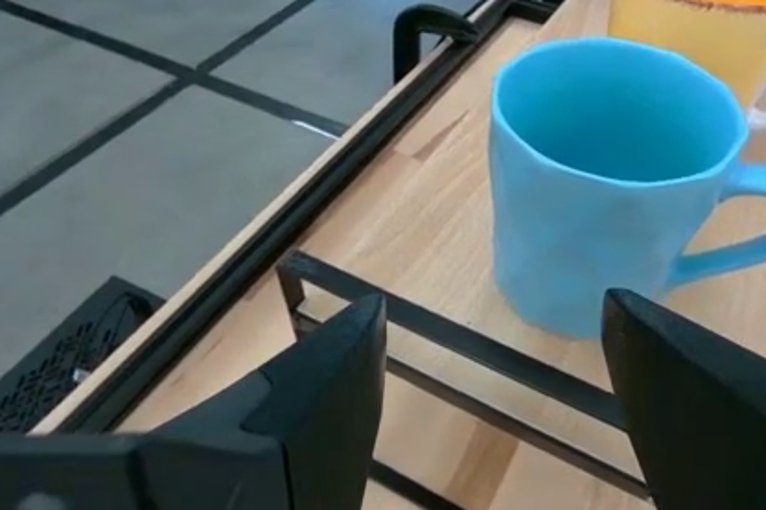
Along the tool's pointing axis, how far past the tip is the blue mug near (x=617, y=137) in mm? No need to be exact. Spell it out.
one hundred forty-six millimetres
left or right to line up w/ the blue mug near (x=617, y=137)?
right
